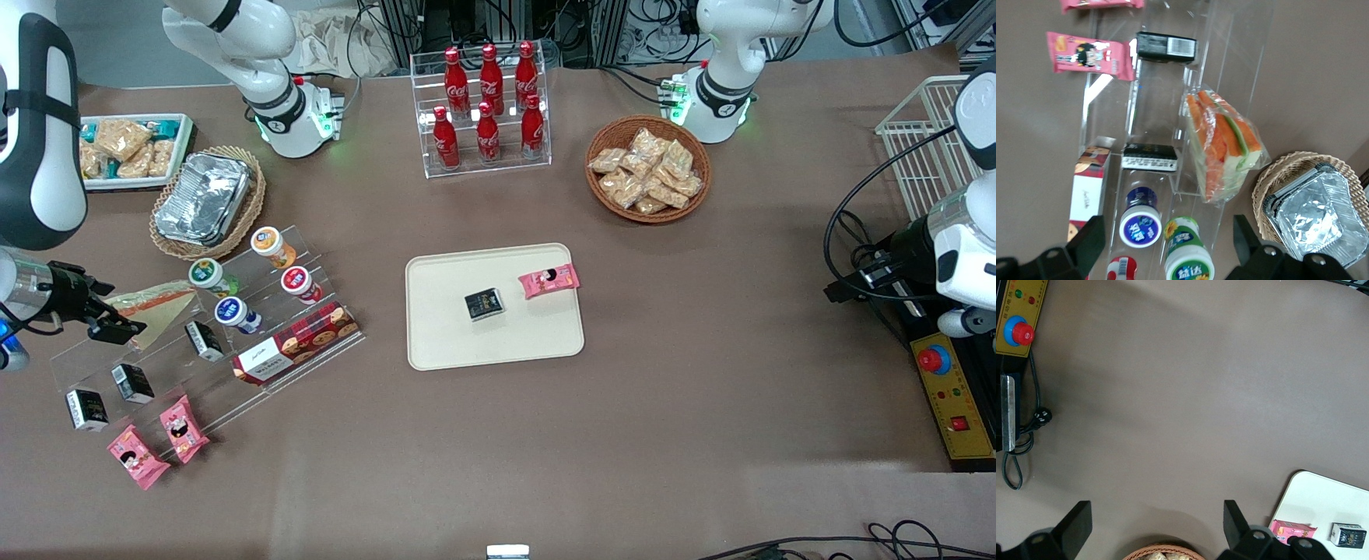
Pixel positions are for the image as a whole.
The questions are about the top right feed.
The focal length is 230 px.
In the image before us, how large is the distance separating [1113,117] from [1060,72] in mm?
116

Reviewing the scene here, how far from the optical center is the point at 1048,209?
44.3 cm

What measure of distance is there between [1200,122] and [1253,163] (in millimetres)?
69

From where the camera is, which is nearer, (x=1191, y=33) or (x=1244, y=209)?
(x=1191, y=33)

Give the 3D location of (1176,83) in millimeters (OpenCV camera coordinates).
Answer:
(-16, -107, 421)

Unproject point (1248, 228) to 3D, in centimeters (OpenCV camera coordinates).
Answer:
(3.3, 4.7, 11.9)

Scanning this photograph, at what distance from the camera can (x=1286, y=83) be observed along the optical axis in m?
0.453

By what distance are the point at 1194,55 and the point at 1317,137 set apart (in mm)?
367

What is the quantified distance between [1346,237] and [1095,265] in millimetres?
554

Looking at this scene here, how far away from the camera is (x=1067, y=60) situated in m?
0.326

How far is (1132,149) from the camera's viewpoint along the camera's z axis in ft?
1.009

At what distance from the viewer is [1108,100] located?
1.349 ft

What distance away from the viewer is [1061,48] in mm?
322

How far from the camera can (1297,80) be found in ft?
1.490

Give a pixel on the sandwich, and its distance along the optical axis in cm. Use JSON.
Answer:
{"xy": [1223, 145], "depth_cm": 20.5}

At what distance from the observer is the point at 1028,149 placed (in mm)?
411

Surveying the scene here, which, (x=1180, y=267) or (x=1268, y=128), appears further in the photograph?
(x=1268, y=128)

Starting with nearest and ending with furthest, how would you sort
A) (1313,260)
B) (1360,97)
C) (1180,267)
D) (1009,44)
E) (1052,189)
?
(1313,260)
(1180,267)
(1009,44)
(1052,189)
(1360,97)
